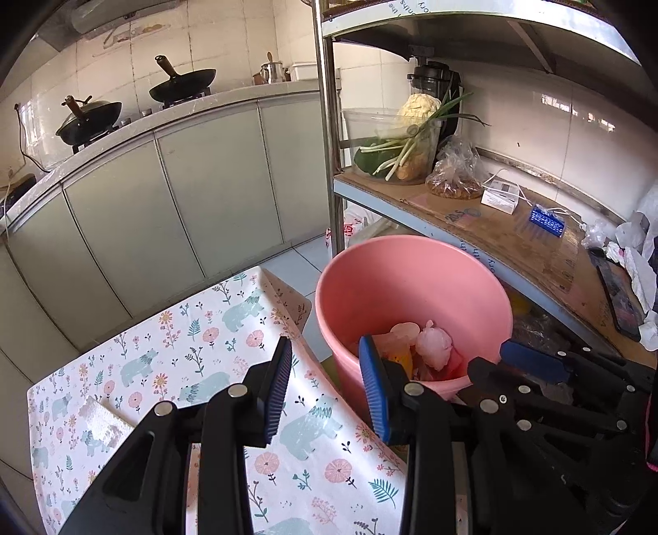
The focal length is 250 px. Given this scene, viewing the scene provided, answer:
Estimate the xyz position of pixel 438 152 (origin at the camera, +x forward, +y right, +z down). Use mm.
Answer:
(477, 248, -284)

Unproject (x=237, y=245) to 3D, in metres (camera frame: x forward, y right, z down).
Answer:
(1.031, -0.382, -0.145)

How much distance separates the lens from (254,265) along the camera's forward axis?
44.78 inches

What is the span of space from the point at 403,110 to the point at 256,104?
23.72 inches

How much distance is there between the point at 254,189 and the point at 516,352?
0.998 m

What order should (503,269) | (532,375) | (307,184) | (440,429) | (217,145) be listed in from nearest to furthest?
(440,429)
(532,375)
(503,269)
(217,145)
(307,184)

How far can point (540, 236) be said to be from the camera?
313 mm

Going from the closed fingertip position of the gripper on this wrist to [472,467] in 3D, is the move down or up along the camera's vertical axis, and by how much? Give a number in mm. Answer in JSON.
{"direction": "down", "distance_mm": 21}

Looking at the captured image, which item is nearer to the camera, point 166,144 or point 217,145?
point 166,144

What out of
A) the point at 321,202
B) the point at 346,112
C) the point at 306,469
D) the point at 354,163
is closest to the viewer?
the point at 306,469

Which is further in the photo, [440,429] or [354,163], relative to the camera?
[354,163]

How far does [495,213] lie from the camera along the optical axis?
37.1 centimetres

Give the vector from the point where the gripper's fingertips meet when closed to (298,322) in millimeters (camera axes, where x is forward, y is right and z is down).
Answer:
(286, -47, 37)

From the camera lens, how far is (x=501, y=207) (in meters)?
0.370

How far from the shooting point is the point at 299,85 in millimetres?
774

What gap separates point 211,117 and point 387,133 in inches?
25.44

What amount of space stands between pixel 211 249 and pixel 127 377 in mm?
808

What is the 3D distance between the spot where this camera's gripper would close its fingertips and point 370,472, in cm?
12.5

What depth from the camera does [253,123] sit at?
782 mm

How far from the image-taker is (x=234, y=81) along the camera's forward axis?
1023mm

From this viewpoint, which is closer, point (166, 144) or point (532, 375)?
point (532, 375)

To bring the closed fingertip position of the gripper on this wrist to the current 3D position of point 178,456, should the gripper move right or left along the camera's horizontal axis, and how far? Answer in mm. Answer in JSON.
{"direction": "left", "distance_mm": 44}

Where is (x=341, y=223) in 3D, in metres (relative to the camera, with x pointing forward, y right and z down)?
(0.666, 0.039, -0.150)

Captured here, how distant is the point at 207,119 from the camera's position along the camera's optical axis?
0.676 metres

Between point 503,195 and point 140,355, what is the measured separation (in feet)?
2.082

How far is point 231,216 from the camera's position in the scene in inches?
37.12

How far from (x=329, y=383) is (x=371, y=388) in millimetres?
144
